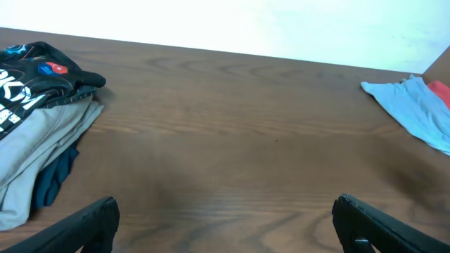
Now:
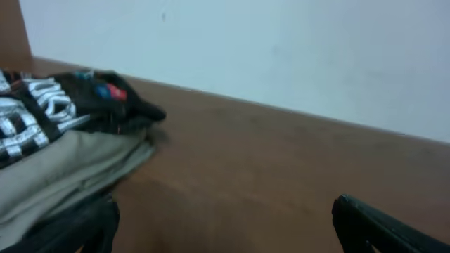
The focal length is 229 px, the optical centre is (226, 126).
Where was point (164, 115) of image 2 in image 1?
[104, 82]
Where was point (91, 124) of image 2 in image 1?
[48, 101]
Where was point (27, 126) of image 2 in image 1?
[0, 112]
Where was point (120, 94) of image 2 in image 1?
[62, 70]
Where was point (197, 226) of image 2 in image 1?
[147, 154]
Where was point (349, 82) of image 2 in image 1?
[261, 21]
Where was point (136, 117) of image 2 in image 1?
[81, 87]
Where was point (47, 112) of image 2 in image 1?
[6, 96]
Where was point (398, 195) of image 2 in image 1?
[287, 110]
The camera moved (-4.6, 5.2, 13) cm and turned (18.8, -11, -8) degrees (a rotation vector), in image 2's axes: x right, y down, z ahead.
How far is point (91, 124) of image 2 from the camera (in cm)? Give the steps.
In image 1: (48, 101)
Lens distortion: small
Corrected for the turn = (48, 101) rotated by (-18.8, 11, 8) degrees = (109, 156)
Disparity in y = 156 - 124 = 32 px
Pixels from centre = 156 - 126 = 30 px
Depth = (focal length × move down - pixels from centre × move ahead) / disparity = (229 × 5.2 - 30 × 13) / 32 = (1190.8 - 390) / 32 = 800.8 / 32 = 25.0 cm
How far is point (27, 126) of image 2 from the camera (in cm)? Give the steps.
In image 1: (0, 112)
Lens distortion: small
Corrected for the turn = (0, 112) rotated by (-18.8, 11, 8) degrees = (70, 160)
Disparity in x = 70 - 27 = 43 px
Pixels from centre = 70 - 226 = -156 px
Depth = (focal length × move right - pixels from centre × move ahead) / disparity = (229 × (-4.6) - (-156) × 13) / 43 = (-1053.4 - (-2028)) / 43 = 974.6 / 43 = 22.7 cm
